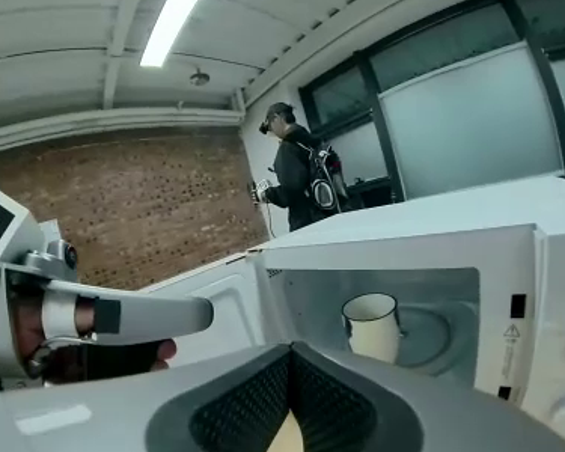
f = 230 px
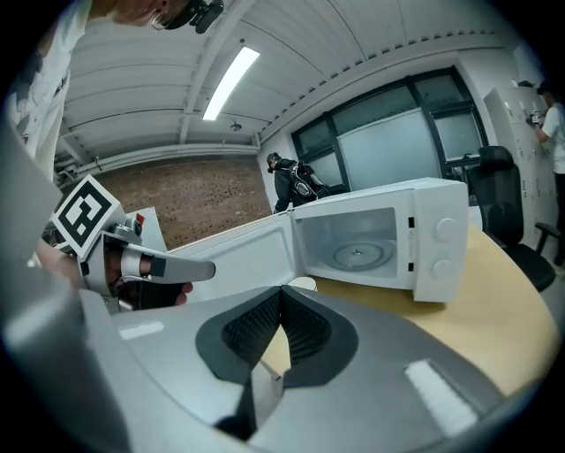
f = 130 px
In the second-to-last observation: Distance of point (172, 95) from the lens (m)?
2.38 m.
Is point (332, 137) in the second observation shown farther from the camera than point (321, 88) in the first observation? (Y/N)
N.
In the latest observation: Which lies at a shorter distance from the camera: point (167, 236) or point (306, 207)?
Point (306, 207).
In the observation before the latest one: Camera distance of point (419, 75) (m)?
1.67 m.
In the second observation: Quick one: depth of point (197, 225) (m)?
2.24 m.
